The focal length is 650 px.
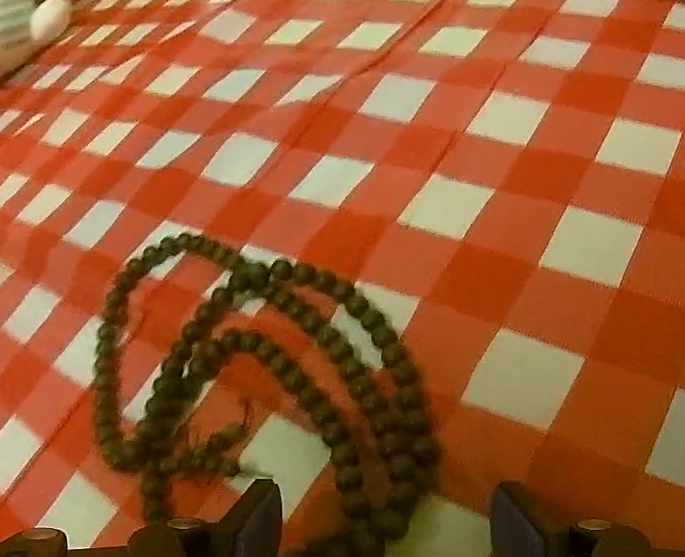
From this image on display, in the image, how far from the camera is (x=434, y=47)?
1.049 feet

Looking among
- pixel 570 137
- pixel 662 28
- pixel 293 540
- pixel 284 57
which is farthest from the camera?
pixel 284 57

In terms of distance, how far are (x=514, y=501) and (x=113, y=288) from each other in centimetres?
21.0

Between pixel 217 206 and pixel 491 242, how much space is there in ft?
0.411

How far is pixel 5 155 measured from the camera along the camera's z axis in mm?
405

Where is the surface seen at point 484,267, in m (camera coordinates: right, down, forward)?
(0.047, -0.004, 0.215)

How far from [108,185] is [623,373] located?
0.883 feet

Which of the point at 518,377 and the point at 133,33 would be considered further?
the point at 133,33

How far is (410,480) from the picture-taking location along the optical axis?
6.73 inches

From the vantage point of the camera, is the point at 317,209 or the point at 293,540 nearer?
the point at 293,540

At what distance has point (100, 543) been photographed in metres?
0.193

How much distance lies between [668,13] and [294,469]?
11.01 inches

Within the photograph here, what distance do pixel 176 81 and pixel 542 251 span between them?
26.7cm

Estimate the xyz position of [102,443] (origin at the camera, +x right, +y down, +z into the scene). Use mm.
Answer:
(-86, 56, 217)

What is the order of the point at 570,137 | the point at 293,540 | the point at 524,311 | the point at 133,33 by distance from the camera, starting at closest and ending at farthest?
the point at 293,540 < the point at 524,311 < the point at 570,137 < the point at 133,33

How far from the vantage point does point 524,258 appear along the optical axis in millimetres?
213

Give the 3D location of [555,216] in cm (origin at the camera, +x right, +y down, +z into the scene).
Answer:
(7.4, -2.3, 22.1)

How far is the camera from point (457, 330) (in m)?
0.203

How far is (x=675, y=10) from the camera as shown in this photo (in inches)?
11.25

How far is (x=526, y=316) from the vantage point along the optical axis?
19.8cm

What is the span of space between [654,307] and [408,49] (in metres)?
0.200

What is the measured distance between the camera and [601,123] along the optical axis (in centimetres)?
24.6
